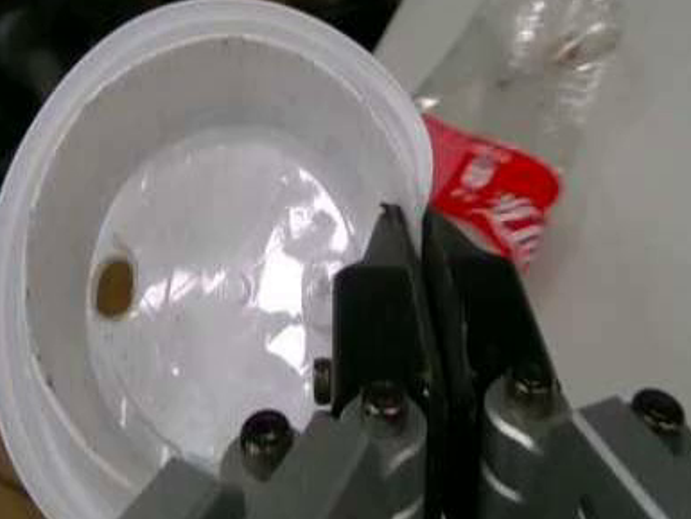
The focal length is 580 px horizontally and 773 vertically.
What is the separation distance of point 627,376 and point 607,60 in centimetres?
15.2

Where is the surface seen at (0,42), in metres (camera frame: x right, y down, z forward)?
(-1.015, -0.481, 1.702)

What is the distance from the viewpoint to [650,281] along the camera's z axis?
9.14 inches

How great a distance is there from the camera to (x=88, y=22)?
6.027ft

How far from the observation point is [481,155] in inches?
10.33

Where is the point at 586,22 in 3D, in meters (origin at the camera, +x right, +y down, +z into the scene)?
(0.117, -0.086, 0.276)

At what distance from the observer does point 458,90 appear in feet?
0.957

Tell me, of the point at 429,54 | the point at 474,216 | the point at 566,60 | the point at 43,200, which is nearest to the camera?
the point at 43,200

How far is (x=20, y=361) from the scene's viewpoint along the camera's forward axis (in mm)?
156

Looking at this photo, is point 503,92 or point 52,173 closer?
point 52,173

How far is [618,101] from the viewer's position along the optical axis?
0.291 metres

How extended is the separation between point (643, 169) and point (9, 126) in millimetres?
1912

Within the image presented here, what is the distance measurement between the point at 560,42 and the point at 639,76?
0.170ft

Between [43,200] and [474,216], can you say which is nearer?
[43,200]

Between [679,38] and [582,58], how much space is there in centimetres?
6.5

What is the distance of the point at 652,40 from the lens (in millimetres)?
305

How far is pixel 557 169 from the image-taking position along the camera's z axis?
0.269m
